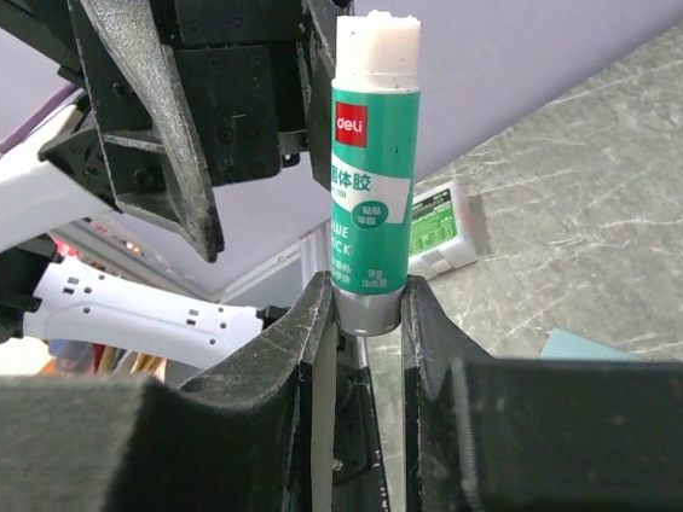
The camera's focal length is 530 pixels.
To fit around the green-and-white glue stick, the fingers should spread 1.9cm.
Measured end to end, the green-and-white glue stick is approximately 7.4cm.
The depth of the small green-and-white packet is 62.5cm.
